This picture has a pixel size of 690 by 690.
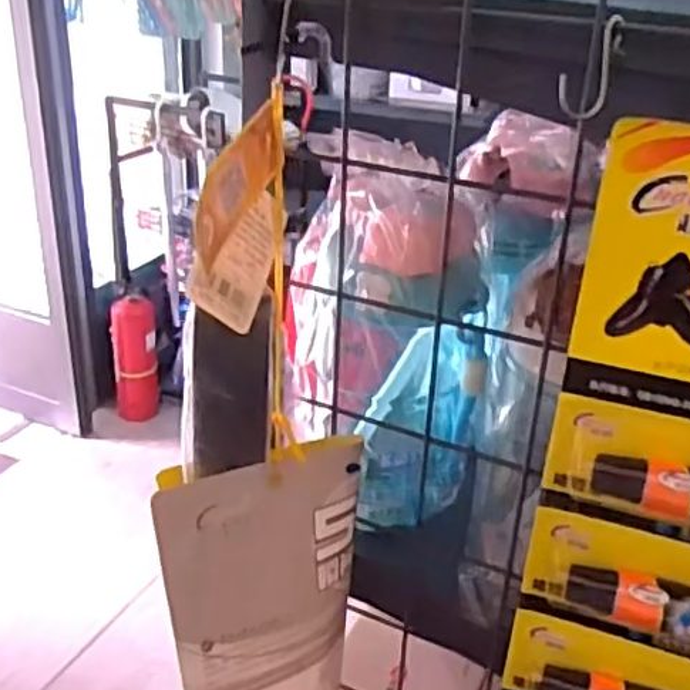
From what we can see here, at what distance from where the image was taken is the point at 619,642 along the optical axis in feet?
1.135

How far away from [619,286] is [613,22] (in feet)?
0.313

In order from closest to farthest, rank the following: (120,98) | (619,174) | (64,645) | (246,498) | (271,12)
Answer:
(619,174), (271,12), (246,498), (64,645), (120,98)

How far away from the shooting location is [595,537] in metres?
0.337

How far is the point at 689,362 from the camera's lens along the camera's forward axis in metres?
0.309

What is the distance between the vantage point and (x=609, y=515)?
33.1 cm

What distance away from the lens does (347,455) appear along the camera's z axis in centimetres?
43.5

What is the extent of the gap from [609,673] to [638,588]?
4.6cm

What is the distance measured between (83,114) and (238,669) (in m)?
2.359

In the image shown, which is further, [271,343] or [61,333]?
[61,333]

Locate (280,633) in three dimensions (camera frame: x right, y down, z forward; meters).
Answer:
(-0.032, 0.144, 0.427)

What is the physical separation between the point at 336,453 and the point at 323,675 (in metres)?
0.120

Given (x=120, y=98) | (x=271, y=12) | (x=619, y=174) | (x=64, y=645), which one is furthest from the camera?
(x=120, y=98)

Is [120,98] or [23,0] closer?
[23,0]

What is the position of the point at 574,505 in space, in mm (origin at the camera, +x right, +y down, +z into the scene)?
(90, 63, 334)

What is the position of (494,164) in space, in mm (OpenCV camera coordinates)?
(85, -102, 488)

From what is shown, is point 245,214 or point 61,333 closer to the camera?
point 245,214

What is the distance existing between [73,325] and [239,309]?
231.9 cm

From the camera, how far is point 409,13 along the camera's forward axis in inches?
14.22

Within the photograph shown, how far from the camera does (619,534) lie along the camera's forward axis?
33.5 cm

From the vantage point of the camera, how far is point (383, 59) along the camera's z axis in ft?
1.241

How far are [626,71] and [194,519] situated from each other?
0.268 meters

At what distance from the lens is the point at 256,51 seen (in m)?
0.382
